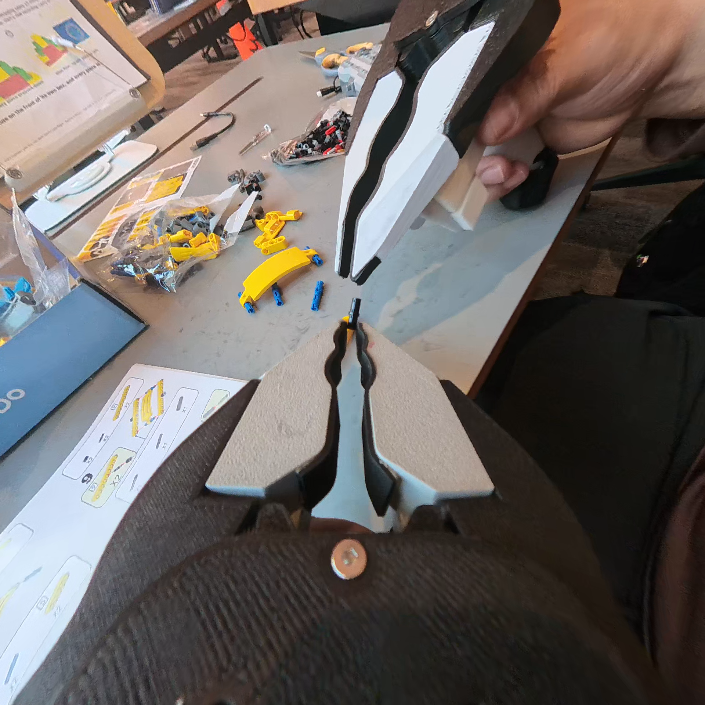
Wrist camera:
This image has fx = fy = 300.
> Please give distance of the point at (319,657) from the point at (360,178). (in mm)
160
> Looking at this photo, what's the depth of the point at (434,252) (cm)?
20.6
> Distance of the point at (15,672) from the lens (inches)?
5.1
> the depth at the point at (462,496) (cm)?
6.3
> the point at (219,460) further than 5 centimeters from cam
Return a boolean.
true
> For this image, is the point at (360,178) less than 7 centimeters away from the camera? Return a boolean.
false
